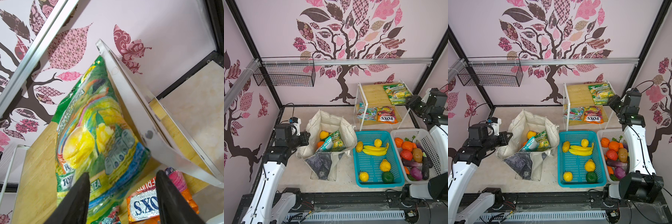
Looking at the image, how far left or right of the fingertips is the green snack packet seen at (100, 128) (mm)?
left 16 millimeters
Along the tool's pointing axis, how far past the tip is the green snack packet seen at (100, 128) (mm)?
22 millimeters
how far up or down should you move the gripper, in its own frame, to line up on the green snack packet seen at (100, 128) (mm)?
up 23 millimeters
